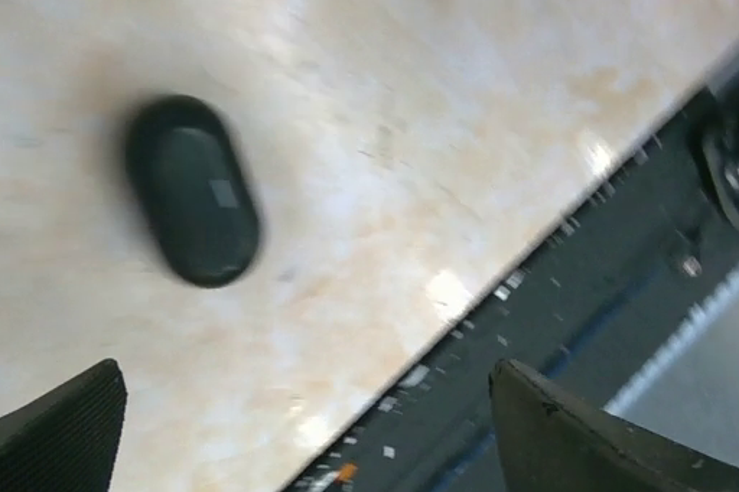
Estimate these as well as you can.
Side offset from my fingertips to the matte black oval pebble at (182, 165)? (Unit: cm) Something like 4.0 centimetres to the left.
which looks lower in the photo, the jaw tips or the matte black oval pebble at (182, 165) In the photo, the jaw tips appear lower than the matte black oval pebble at (182, 165).
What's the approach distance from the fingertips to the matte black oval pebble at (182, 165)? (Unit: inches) Looks like 3.0 inches.
